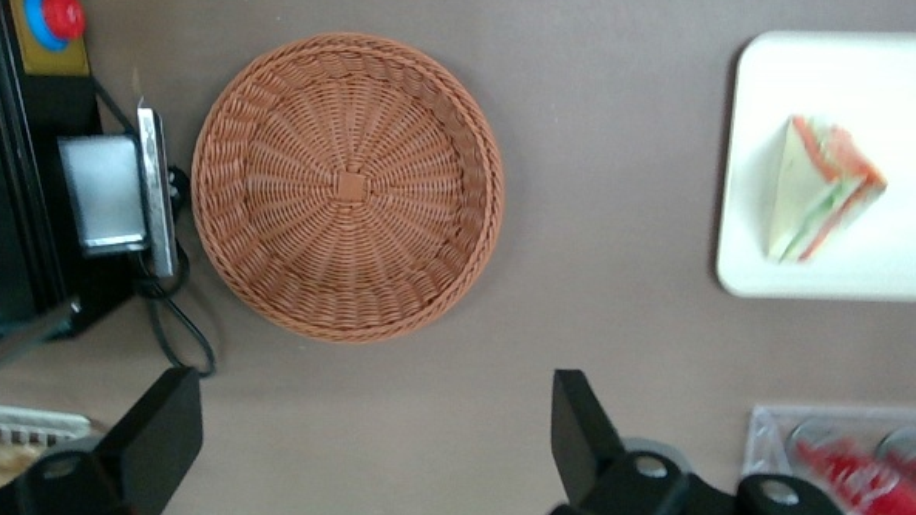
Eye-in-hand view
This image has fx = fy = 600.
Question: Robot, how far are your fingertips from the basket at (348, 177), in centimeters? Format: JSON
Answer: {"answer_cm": 43.7}

